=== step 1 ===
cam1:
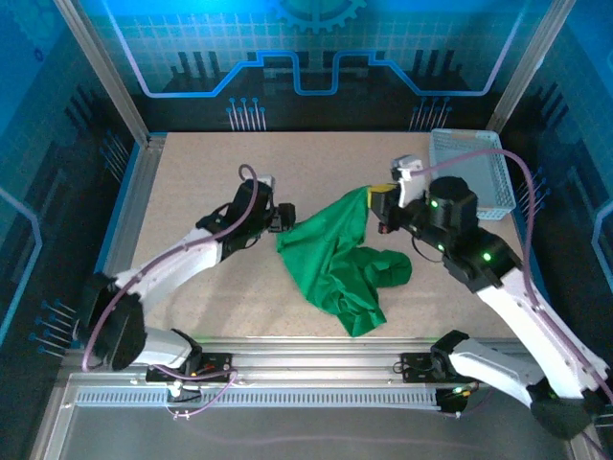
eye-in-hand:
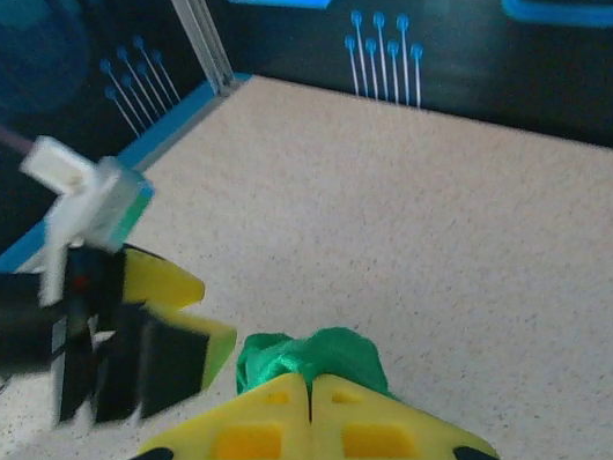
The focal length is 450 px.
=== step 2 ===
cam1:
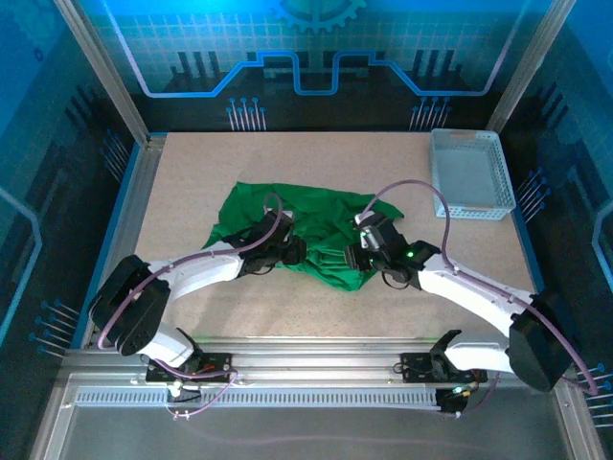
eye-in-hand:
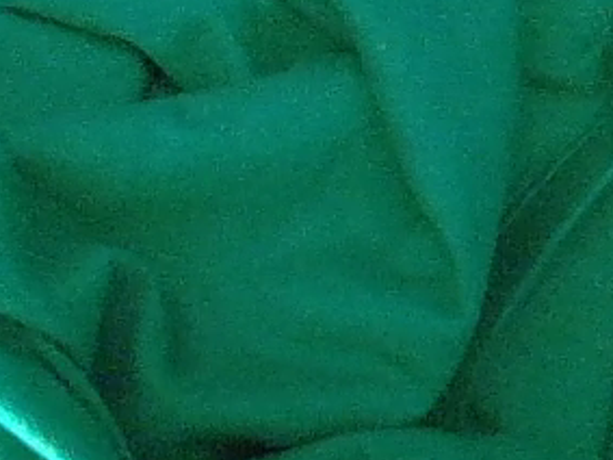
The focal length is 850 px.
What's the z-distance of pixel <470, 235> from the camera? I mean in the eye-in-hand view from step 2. 15.8 cm
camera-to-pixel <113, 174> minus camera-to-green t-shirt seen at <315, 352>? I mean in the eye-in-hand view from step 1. 12.6 cm
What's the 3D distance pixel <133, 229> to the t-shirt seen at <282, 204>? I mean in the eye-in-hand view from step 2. 2.9 cm
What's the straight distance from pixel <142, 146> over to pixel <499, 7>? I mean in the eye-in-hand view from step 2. 8.1 cm
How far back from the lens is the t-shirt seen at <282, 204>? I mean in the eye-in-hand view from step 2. 16.5 cm
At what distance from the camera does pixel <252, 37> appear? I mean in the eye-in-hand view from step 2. 20.6 cm
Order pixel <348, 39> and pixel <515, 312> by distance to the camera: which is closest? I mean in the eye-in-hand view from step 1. pixel <515, 312>
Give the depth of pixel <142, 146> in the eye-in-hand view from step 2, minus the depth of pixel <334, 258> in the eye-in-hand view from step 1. -37.1 cm
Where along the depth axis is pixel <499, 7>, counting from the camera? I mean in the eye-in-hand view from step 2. 18.2 cm
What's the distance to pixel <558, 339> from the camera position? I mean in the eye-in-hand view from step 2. 18.8 cm
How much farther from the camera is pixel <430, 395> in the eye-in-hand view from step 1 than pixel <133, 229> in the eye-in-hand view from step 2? 24.4 cm
